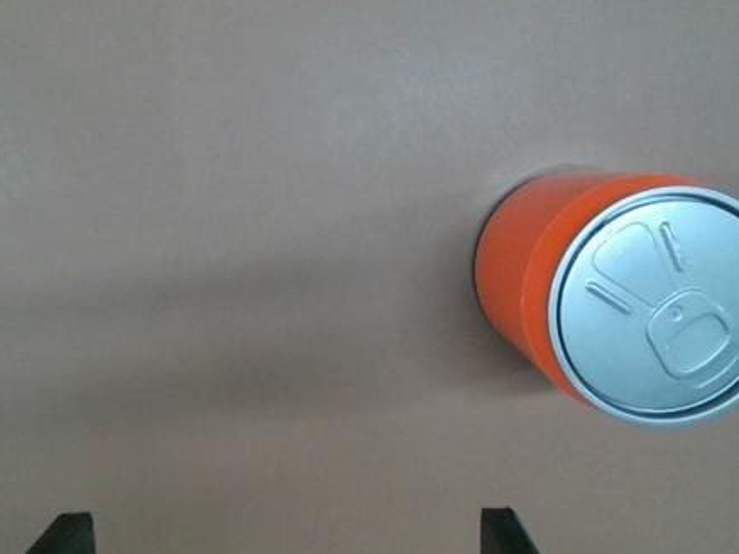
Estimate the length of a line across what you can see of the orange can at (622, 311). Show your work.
Physical size ≈ 16.2 cm
Endpoints: (581, 398), (686, 177)
Size in pixels = √((686 − 581)² + (398 − 177)²) = 245 px
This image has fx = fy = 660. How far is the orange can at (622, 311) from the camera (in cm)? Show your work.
Distance from the camera = focal length × physical size / size in pixels = 660 × 16.2 / 245 = 43.6 cm
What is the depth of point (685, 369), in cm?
44.4
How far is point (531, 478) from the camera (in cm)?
67.6
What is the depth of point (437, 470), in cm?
67.6
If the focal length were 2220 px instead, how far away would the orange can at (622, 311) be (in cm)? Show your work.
Distance from the camera = focal length × physical size / size in pixels = 2220 × 16.2 / 245 = 146.8 cm
